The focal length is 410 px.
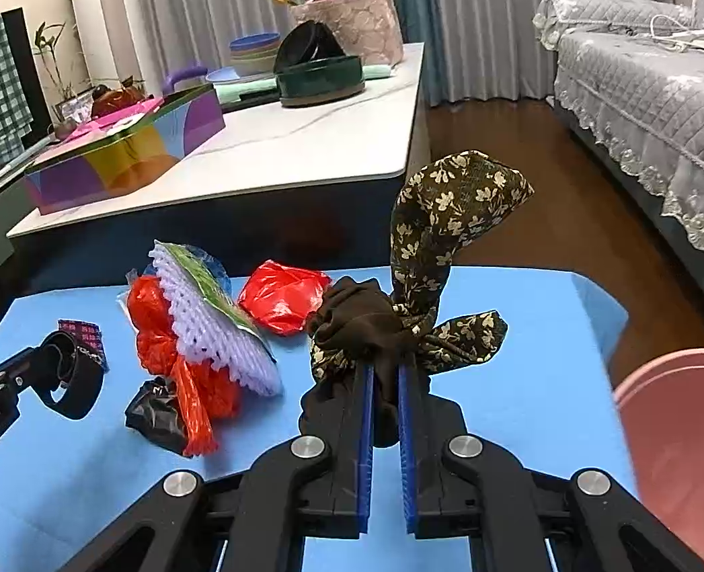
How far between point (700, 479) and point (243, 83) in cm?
96.1

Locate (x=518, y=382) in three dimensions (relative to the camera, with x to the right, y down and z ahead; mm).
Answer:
(109, 65, 254)

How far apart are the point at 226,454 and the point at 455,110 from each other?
1.939 metres

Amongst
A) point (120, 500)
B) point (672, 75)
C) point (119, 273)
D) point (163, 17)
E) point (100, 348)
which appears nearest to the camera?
point (120, 500)

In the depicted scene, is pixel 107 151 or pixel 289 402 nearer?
pixel 289 402

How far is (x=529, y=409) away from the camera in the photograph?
235 millimetres

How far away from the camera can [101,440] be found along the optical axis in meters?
0.274

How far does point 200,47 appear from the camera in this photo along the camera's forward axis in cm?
190.6

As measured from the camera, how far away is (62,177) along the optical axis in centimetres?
41.8

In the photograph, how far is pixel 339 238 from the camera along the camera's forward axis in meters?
0.365

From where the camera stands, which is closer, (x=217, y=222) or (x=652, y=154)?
(x=217, y=222)

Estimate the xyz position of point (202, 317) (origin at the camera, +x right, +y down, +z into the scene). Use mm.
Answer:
(-94, 20, 247)

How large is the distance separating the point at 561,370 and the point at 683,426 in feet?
0.641

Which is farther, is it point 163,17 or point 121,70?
point 163,17

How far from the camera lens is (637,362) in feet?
1.858

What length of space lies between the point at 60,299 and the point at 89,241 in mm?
119

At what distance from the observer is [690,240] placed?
0.542 meters

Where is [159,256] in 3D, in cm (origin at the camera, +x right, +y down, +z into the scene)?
(-14.8, -2.1, 29.3)

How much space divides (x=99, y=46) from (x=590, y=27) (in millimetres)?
2170

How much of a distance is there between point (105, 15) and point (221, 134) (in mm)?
1708

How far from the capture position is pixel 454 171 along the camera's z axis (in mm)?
123

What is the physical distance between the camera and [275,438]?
0.844 ft

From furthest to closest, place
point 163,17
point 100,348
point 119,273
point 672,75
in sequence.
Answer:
point 163,17
point 672,75
point 119,273
point 100,348
